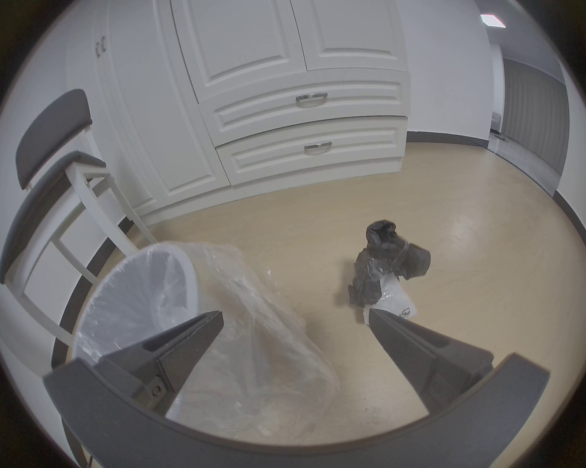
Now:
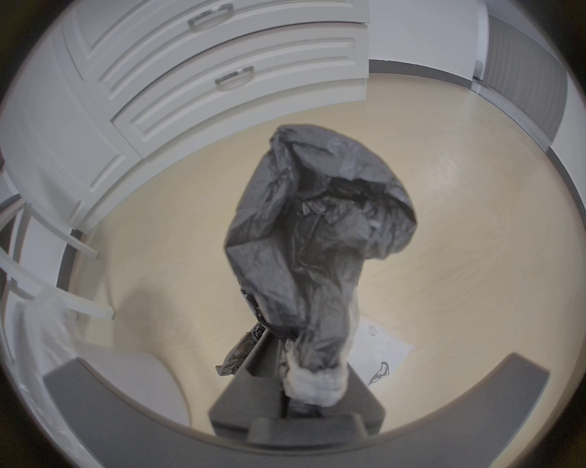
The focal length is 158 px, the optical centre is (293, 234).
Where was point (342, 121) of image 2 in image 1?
[385, 188]
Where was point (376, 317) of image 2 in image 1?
[411, 300]
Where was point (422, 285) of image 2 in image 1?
[435, 286]
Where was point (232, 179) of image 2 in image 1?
[315, 218]
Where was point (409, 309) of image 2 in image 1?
[428, 297]
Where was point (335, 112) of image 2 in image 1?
[379, 181]
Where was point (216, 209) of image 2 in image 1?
[306, 235]
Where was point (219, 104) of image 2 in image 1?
[302, 163]
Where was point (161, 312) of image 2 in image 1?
hidden
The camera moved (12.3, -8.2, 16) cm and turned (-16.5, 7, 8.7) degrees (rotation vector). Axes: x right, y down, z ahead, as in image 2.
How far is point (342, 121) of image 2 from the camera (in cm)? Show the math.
Match in image 1: (385, 188)
Lens distortion: too large to triangulate
Depth by eye ≈ 36.4 cm
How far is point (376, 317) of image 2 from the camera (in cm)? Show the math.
Match in image 1: (411, 300)
Lens distortion: too large to triangulate
Depth by eye ≈ 15.9 cm
